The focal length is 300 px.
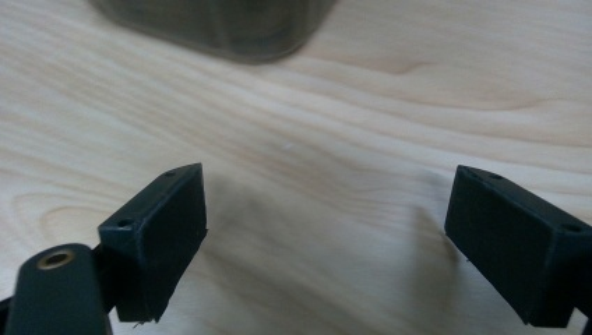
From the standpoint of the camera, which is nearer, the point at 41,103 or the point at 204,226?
the point at 204,226

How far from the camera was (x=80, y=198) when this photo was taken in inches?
4.41

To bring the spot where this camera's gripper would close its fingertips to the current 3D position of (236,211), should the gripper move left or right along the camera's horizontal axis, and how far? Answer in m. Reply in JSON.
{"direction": "left", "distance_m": 0.030}

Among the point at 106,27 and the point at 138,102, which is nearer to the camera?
the point at 138,102

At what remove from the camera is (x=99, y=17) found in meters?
0.163

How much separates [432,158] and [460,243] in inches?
1.55

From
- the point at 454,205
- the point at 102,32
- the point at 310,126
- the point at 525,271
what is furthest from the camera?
the point at 102,32

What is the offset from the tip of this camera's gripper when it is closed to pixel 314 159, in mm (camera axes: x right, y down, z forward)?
(-1, -9, 5)

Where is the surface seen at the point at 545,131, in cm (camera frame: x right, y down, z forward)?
(10.0, -1.4, 12.0)

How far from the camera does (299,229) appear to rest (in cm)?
10.4

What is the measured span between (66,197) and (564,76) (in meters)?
0.213

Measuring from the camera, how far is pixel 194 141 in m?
0.123

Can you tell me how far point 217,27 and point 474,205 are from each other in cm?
13.8

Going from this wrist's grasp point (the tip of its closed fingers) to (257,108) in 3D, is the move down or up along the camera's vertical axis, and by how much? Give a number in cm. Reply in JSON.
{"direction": "up", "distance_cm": 3.2}

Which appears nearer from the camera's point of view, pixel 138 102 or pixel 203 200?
pixel 203 200

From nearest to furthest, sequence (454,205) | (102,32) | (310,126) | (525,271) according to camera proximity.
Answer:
(525,271)
(454,205)
(310,126)
(102,32)

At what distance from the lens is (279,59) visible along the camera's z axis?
0.144 meters

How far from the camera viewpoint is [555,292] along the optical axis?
0.060 metres

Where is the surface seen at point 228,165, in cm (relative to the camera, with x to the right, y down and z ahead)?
(-2.6, -0.1, 11.7)

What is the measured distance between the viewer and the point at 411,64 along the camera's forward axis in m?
0.140

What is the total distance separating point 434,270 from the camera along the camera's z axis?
0.317ft

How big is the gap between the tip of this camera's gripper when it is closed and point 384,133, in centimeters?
3.5

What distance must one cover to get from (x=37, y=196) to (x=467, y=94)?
0.177 metres

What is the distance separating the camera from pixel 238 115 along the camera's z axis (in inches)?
5.06

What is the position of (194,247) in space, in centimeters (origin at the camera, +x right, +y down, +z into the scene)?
(-3.0, 2.4, 8.9)

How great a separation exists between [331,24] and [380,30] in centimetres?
2.5
